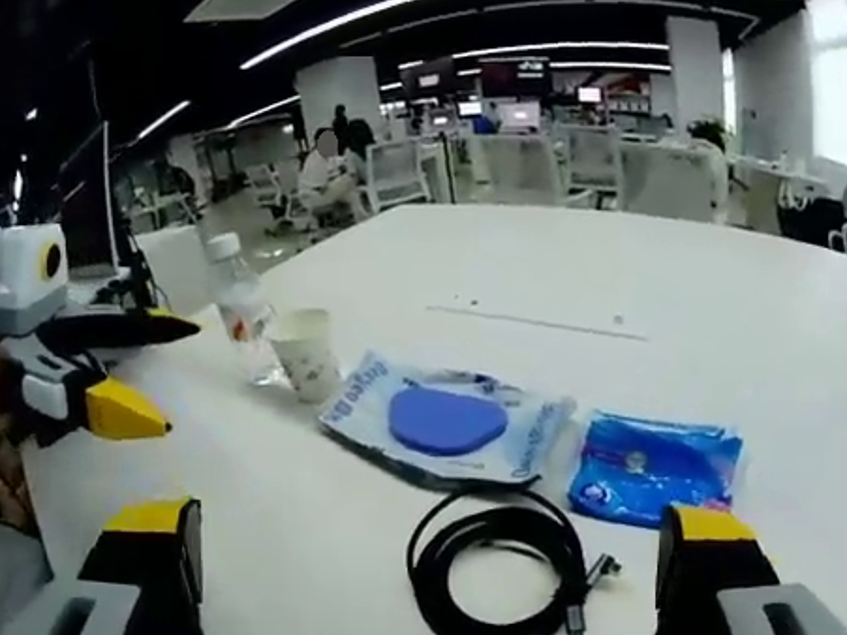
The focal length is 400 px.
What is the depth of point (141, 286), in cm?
64.0
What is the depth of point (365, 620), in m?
0.200
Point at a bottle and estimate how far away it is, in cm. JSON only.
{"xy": [246, 312], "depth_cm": 39.8}
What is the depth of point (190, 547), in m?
0.078
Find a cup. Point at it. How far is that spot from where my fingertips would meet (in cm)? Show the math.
Where the fingertips would meet: at (457, 495), depth: about 12.8 cm
Cup: at (314, 365), depth: about 38.1 cm
Forward = object depth - fingertip depth = 38.1 - 12.8 = 25.3 cm
Right of the fingertips: about -12.0 cm
Down from the fingertips: about -2.4 cm
Straight-line distance = sqrt(forward^2 + right^2 + down^2) = sqrt(25.3^2 + (-12.0)^2 + (-2.4)^2) = 28.1 cm
